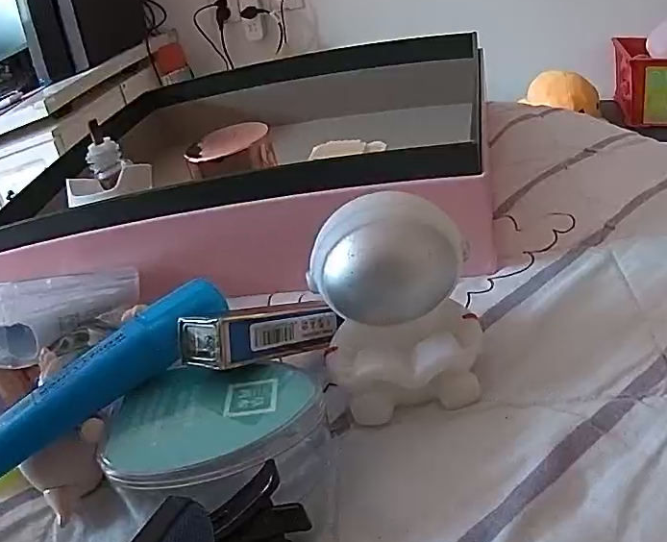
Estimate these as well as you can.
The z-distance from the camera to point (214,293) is 19.7 cm.
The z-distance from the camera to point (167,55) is 140.4 cm.
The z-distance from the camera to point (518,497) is 14.8 cm.
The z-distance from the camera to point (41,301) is 22.9 cm.
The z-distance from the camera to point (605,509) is 13.6 cm.
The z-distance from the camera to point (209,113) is 47.9 cm.
